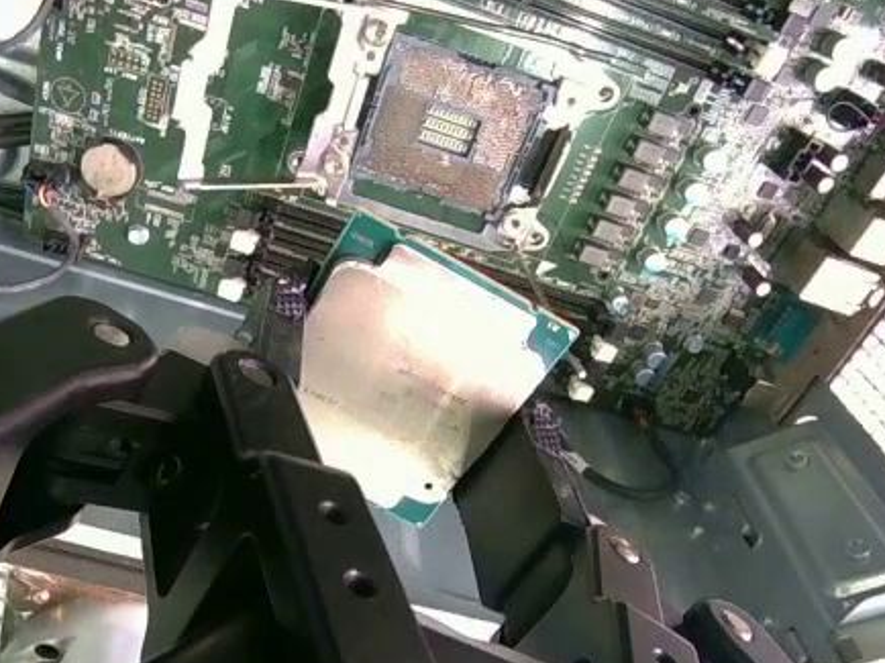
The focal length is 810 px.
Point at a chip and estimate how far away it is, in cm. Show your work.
Position in the image: (451, 129)
Endpoints: (373, 103), (526, 154)
Span in the image = √((526 − 373)² + (154 − 103)²) = 161 px
Physical span ≈ 5.8 cm
Distance = focal length × physical span / span in the image = 810 × 5.8 / 161 = 29.2 cm
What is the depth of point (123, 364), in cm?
10.3
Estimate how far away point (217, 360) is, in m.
0.12
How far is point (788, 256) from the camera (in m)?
0.30
